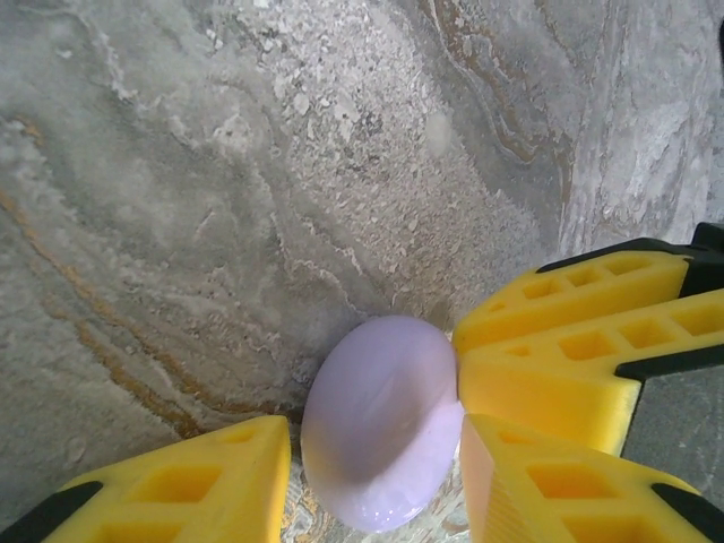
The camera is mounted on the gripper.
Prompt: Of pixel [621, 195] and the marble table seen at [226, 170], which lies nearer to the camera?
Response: The marble table seen at [226, 170] is closer to the camera.

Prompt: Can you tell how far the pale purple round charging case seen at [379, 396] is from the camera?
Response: About 9 cm.

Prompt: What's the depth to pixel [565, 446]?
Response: That's 7 cm.

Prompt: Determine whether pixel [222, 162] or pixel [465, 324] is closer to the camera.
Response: Pixel [222, 162] sits closer.

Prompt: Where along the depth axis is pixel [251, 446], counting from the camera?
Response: Looks like 7 cm.

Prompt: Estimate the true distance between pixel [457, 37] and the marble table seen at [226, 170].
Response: Straight line: 8 cm.

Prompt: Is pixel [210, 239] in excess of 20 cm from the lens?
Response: No

